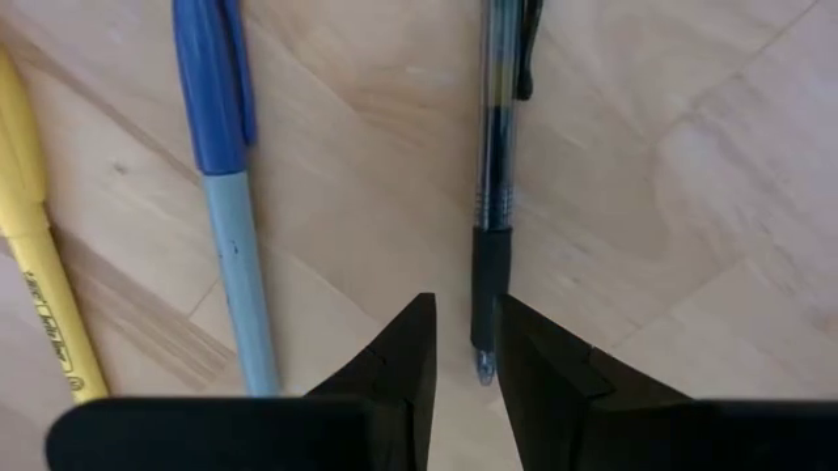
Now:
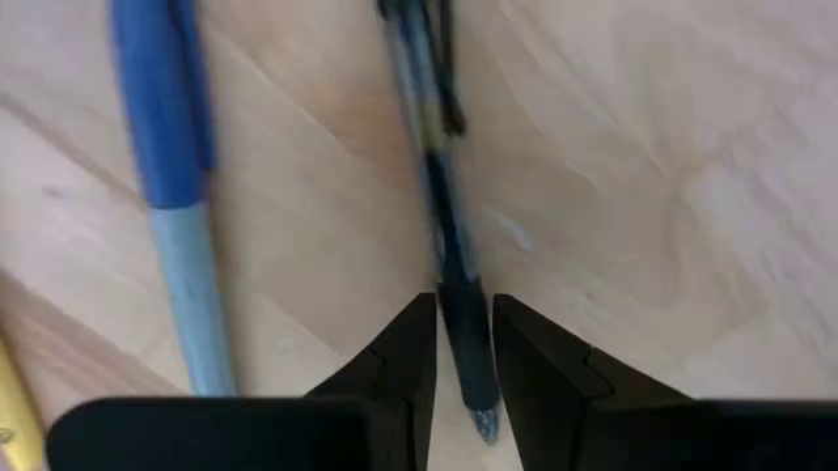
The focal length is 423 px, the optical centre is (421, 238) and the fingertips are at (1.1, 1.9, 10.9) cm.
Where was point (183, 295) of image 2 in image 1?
[228, 252]
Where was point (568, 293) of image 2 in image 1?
[564, 246]
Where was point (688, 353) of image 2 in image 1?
[673, 301]
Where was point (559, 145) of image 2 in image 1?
[548, 113]
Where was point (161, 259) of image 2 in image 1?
[210, 221]
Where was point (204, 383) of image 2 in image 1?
[246, 336]
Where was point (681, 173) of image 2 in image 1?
[657, 135]
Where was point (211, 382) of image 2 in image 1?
[251, 335]
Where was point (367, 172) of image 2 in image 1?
[382, 140]
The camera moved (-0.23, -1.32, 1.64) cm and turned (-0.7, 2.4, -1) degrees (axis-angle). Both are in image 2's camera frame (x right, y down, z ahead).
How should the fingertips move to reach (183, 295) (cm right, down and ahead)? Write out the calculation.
Match in image 1: (228, 252)
Lens distortion: small
Without the rotation = (228, 252) rotated by (0.7, -2.4, 1) degrees = (206, 243)
Disparity in y = 243 - 295 = -52 px
Pixels from centre = 243 - 238 = 5 px
Depth = (focal length × move down - pixels from centre × move ahead) / disparity = (423 × (-1.32) - 5 × 1.64) / (-52) = (-558.36 - 8.2) / (-52) = -566.56 / (-52) = 10.9 cm
Right of the camera = (x - centre x) × depth / focal length = (183 - 421) × 10.9 / 423 = -6.1 cm
Down from the camera = (y - centre y) × depth / focal length = (295 - 238) × 10.9 / 423 = 1.5 cm
Offset = (right, down, depth) - fingertips = (-6.1, 1.5, 10.9) - (1.1, 1.9, 10.9) = (-7.2, -0.4, 0.0) cm
Is that point where the fingertips would close? no
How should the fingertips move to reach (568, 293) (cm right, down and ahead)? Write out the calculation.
Match in image 1: (564, 246)
Lens distortion: small
Without the rotation = (564, 246) rotated by (0.7, -2.4, 1) degrees = (544, 243)
Disparity in y = 243 - 293 = -50 px
Pixels from centre = 243 - 238 = 5 px
Depth = (focal length × move down - pixels from centre × move ahead) / disparity = (423 × (-1.32) - 5 × 1.64) / (-50) = (-558.36 - 8.2) / (-50) = -566.56 / (-50) = 11.3 cm
Right of the camera = (x - centre x) × depth / focal length = (568 - 421) × 11.3 / 423 = 3.9 cm
Down from the camera = (y - centre y) × depth / focal length = (293 - 238) × 11.3 / 423 = 1.5 cm
Offset = (right, down, depth) - fingertips = (3.9, 1.5, 11.3) - (1.1, 1.9, 10.9) = (2.8, -0.4, 0.4) cm
Is that point where the fingertips would close? maybe
